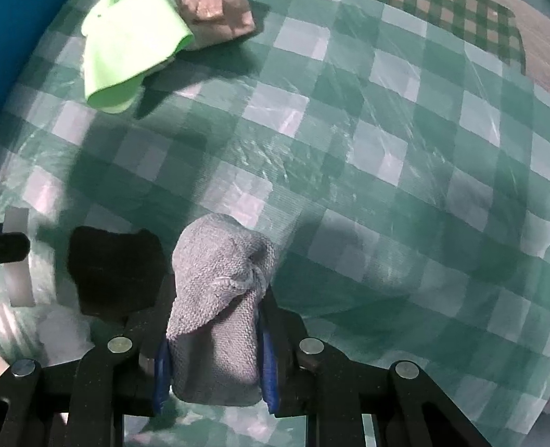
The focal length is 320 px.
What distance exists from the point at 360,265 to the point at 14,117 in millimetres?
299

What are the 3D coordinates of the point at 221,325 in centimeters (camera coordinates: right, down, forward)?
(-1.5, 3.0, 9.1)

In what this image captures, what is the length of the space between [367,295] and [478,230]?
8.5 centimetres

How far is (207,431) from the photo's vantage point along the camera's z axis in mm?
173

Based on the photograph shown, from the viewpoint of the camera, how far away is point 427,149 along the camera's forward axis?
183mm

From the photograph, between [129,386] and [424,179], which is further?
[424,179]

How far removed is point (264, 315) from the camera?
3.72 inches

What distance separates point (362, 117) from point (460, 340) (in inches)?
6.04

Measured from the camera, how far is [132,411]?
0.062m

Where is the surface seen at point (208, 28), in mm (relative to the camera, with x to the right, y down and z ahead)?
(-39, -126, 178)

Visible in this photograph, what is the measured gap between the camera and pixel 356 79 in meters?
0.189

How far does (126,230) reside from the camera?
0.188 metres

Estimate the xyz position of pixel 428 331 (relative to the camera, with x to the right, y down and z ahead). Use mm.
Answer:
(96, 66, 173)

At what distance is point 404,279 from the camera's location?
0.177 meters

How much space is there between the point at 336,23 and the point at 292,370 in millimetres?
216

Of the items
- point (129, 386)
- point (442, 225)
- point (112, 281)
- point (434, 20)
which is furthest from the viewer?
point (434, 20)

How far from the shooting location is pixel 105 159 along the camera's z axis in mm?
193

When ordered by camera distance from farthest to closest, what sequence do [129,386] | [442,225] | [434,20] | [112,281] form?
[434,20] > [442,225] > [112,281] > [129,386]

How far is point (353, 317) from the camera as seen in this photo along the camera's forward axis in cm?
17.7

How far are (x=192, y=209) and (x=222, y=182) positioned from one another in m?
0.024

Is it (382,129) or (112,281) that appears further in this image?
(382,129)

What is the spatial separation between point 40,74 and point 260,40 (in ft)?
0.644
